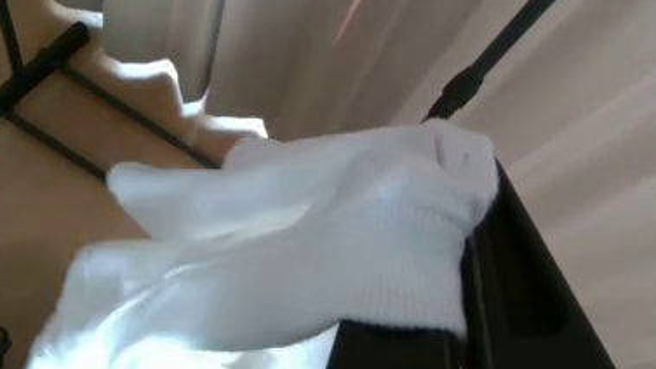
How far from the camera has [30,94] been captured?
1.38 m

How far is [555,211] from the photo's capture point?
1070 mm

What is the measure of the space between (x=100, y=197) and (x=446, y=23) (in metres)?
0.87

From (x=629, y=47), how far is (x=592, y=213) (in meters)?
0.37

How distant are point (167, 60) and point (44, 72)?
0.27m

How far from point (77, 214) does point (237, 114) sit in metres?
0.42

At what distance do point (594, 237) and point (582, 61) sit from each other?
42.2 centimetres

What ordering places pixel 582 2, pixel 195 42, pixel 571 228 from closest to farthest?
1. pixel 582 2
2. pixel 571 228
3. pixel 195 42

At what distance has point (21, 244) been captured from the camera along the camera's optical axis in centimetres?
125.1

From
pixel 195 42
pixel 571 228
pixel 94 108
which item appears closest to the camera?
pixel 571 228

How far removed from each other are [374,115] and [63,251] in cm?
71.7

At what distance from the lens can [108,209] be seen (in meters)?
1.32

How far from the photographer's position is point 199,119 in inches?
57.82

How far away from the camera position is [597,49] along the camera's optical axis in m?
0.76

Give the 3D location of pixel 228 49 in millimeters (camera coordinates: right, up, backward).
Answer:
(-195, 274, -1183)

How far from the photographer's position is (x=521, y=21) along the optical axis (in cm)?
53.1

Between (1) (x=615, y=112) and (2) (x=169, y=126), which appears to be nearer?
(1) (x=615, y=112)

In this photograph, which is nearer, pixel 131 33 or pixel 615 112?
pixel 615 112

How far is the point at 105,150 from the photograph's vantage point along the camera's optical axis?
54.09 inches

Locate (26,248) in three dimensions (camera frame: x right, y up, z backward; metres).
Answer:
(-0.616, -0.132, -1.252)

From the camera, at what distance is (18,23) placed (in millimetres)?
1441

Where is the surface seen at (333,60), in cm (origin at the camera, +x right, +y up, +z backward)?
(1.5, 23.6, -108.1)

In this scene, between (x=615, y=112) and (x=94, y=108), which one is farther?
(x=94, y=108)
